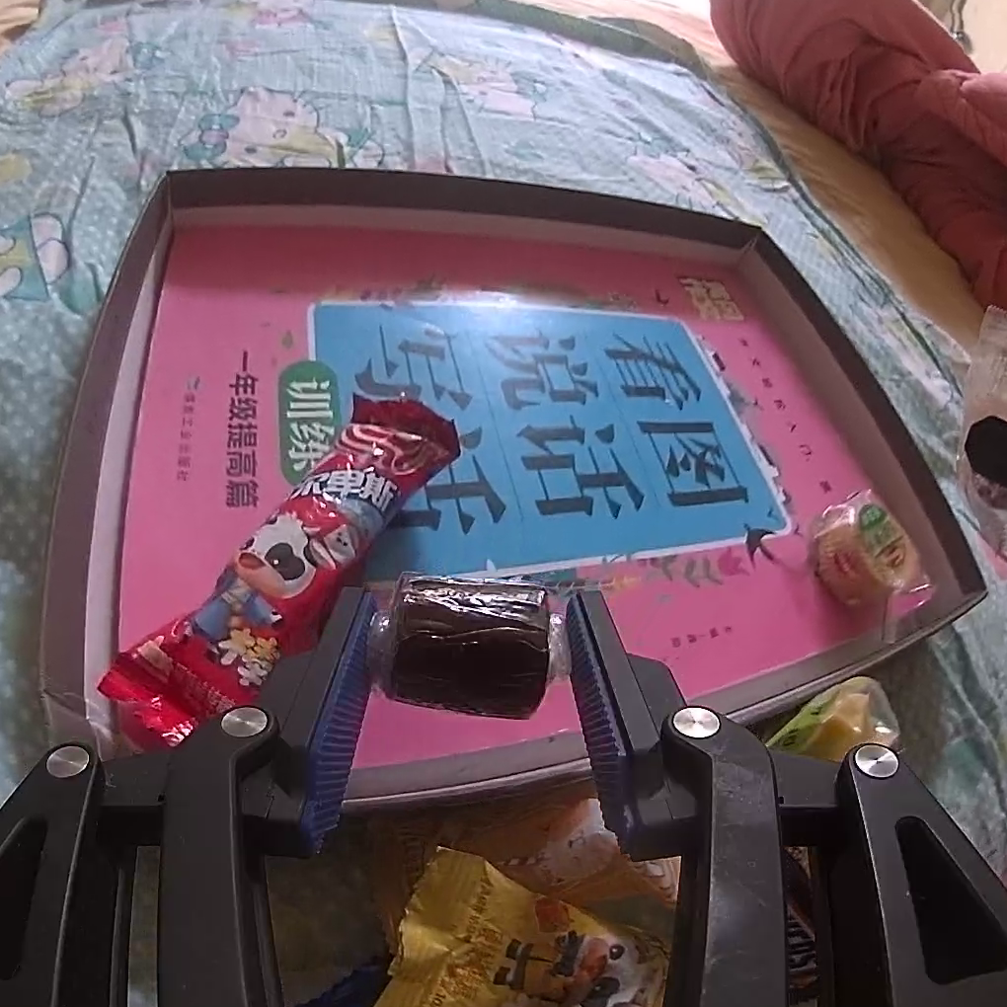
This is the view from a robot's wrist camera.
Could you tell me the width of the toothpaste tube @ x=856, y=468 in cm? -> The camera can't see the toothpaste tube from here.
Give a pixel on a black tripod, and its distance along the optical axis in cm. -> I'd need a view that shows the black tripod, and this one doesn't.
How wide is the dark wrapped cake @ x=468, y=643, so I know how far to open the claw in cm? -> 3.1 cm
